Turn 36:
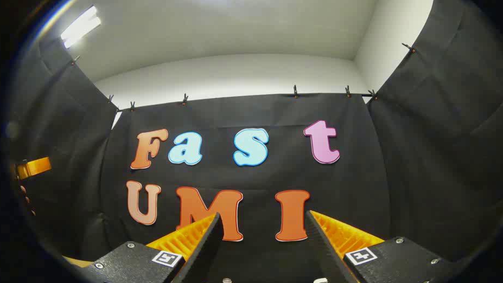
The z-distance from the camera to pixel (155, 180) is 0.85 metres.
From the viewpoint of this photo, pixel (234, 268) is 0.62 metres away.
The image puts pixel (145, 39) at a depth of 1.96 metres.
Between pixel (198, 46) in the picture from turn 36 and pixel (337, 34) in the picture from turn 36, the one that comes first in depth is pixel (337, 34) in the picture from turn 36.
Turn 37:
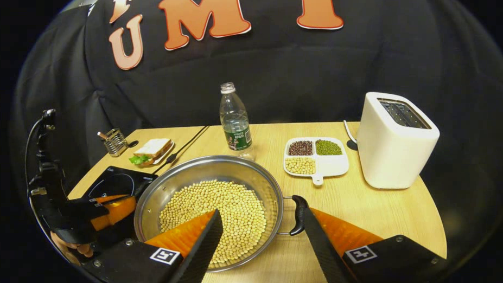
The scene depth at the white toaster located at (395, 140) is 0.20 metres.
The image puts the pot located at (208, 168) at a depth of 0.36 metres.
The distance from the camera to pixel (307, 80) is 0.54 metres.
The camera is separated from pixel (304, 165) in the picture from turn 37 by 0.37 metres.
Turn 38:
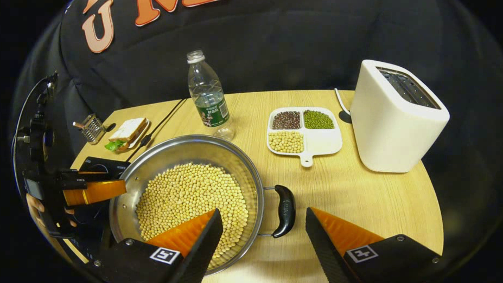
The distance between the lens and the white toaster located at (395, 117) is 0.17 metres.
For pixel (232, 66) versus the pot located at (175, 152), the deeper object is pixel (232, 66).
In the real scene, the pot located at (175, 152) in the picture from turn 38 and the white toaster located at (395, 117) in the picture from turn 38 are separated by 0.36 metres, point to point.
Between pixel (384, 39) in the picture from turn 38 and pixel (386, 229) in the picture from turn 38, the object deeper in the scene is pixel (384, 39) in the picture from turn 38.
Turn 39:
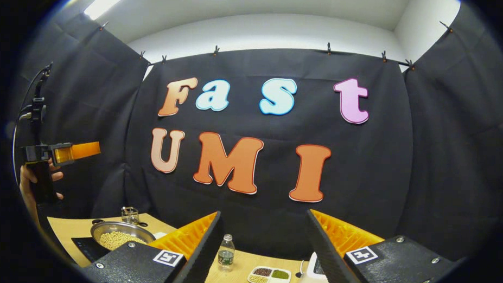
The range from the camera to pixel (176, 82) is 1.09 metres.
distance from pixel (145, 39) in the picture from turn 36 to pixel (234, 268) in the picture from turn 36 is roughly 3.31 metres
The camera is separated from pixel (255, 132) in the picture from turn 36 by 0.95 metres.
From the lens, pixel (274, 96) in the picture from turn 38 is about 0.50 metres away.
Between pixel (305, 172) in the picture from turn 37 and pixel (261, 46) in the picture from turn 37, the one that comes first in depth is pixel (305, 172) in the picture from turn 37.
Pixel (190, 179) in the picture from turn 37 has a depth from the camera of 0.35 metres.
